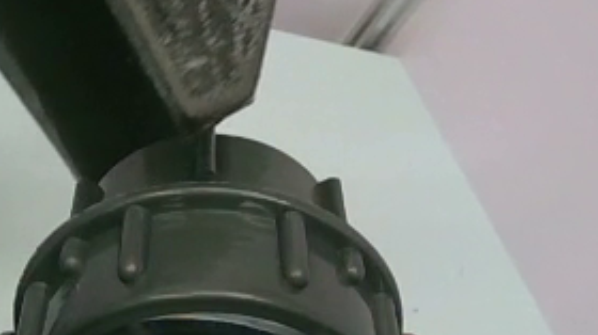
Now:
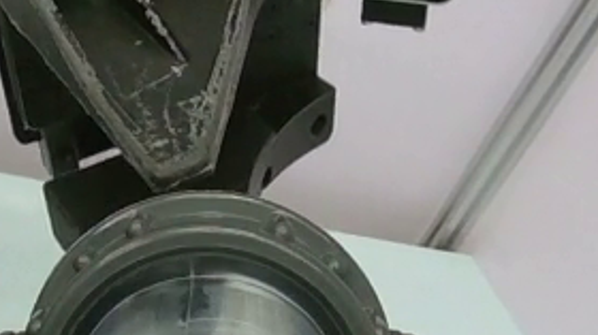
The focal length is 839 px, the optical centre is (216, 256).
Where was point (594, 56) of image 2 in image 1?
out of view
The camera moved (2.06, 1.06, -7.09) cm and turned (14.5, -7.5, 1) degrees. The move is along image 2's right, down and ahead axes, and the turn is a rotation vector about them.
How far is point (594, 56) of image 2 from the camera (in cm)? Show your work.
Same point in image 1: out of view, so can't triangulate
Depth by eye: about 81.7 cm
